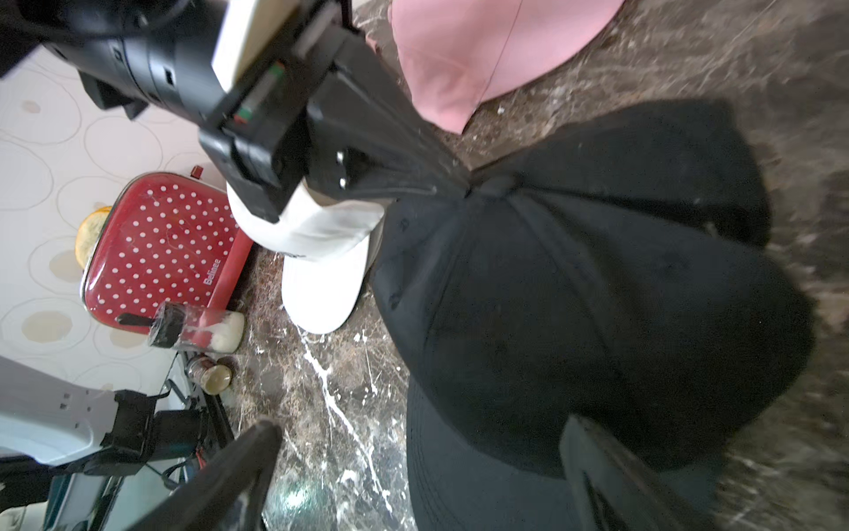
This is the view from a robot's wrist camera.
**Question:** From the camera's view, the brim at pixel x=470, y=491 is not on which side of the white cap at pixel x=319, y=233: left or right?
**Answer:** left

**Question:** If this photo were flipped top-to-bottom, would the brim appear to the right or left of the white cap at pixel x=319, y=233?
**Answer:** right

